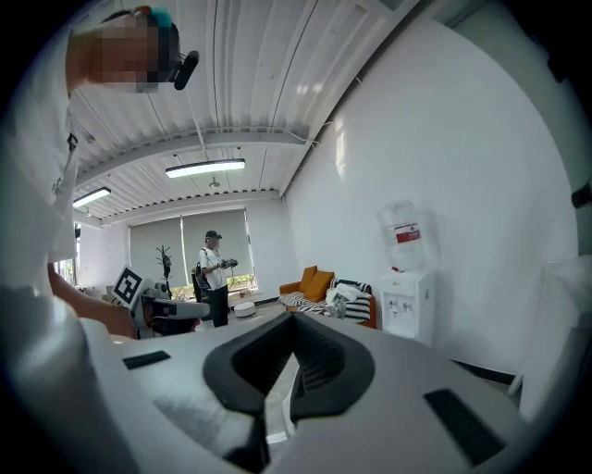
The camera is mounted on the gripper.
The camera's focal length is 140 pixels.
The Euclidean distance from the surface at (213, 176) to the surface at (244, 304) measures 2.54 m.
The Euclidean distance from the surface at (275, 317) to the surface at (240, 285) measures 3.52 m.
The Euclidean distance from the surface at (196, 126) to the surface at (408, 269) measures 2.37 m.
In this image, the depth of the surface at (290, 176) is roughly 2.74 m.
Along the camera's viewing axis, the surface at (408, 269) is 0.75 m out.
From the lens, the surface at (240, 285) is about 3.19 m away.
